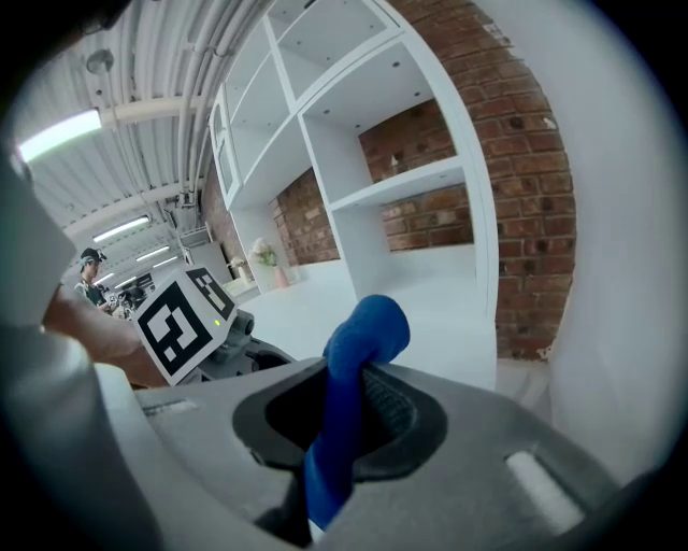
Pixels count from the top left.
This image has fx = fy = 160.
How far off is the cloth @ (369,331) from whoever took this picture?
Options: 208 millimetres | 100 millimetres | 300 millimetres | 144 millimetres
100 millimetres
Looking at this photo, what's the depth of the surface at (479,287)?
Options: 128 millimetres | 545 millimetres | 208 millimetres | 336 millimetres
208 millimetres
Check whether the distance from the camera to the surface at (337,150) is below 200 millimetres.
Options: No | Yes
No
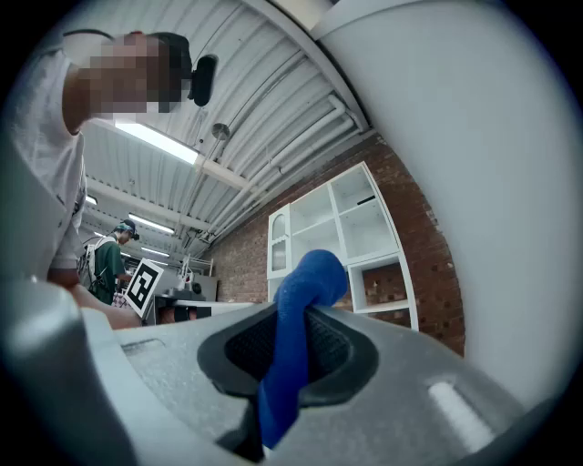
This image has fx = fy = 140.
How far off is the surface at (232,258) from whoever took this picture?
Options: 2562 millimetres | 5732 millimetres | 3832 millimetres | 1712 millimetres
2562 millimetres
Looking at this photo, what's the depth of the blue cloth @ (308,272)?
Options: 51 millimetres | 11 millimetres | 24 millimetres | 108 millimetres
108 millimetres
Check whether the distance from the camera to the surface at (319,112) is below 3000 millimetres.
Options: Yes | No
Yes
